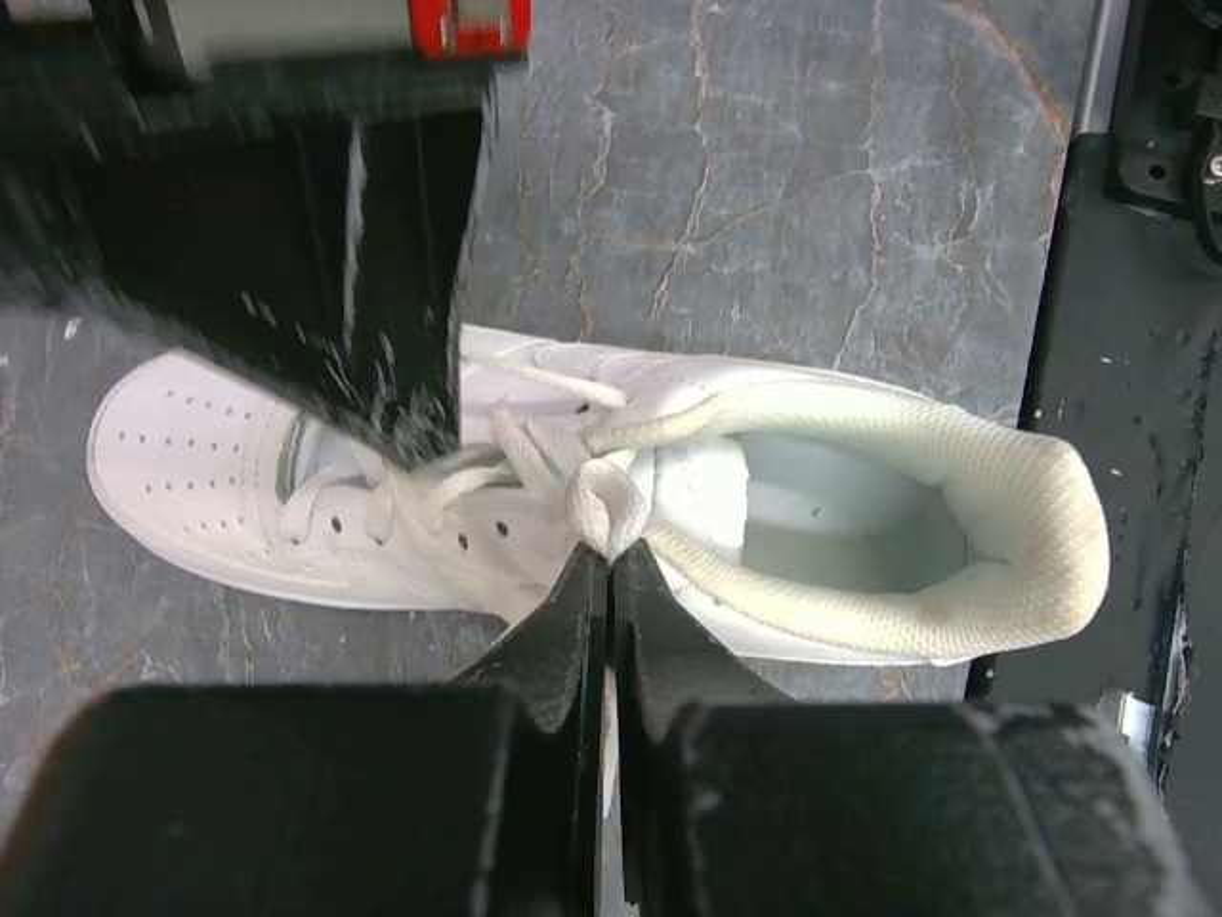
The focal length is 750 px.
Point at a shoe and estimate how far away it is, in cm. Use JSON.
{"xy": [833, 516], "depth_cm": 23.9}
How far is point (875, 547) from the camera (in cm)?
23.7
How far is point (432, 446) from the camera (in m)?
0.158
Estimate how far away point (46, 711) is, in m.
0.258
